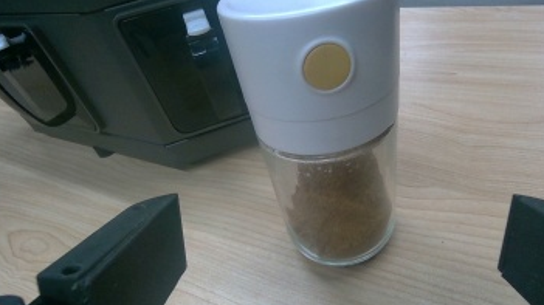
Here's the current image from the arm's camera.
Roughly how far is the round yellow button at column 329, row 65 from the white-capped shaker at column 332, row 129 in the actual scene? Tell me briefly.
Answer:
Estimated: 2.1 centimeters.
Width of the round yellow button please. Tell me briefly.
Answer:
I'd estimate 1.4 centimeters.
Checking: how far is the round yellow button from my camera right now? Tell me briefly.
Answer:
Close to 9.6 centimeters.
